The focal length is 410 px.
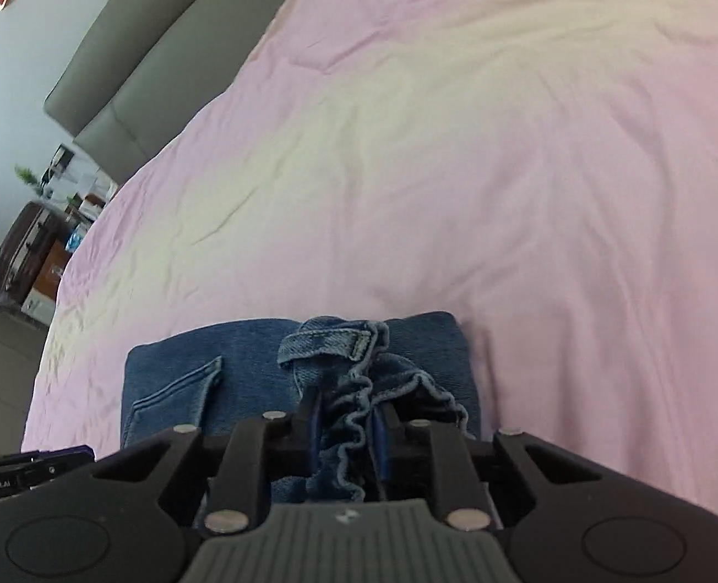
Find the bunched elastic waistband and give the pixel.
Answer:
(353, 413)

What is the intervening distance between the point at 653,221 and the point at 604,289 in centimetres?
4.8

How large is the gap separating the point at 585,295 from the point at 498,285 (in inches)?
1.97

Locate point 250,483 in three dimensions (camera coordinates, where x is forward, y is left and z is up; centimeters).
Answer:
(6.6, 1.9, -3.4)

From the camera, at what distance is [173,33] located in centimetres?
77.9

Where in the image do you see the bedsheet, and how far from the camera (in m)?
(518, 153), 0.245 m

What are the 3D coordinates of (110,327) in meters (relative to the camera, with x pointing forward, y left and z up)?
(0.597, 0.417, -0.059)

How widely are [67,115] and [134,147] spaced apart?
348 mm

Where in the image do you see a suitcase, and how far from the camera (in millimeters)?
(17, 248), 1379 millimeters

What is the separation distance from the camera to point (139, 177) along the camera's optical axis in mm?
805

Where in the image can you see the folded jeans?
(243, 352)

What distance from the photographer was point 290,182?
40.6cm

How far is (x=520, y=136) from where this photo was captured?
0.25 meters

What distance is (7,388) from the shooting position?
79.23 inches

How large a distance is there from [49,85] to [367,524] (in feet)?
5.43

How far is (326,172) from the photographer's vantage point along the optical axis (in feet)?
1.22

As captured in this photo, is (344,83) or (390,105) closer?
(390,105)

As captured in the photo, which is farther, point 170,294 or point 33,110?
point 33,110

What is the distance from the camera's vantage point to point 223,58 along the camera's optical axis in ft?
2.59

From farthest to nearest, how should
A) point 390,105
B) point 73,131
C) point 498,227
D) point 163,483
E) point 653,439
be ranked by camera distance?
point 73,131, point 390,105, point 498,227, point 653,439, point 163,483

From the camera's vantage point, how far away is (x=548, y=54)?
264 millimetres
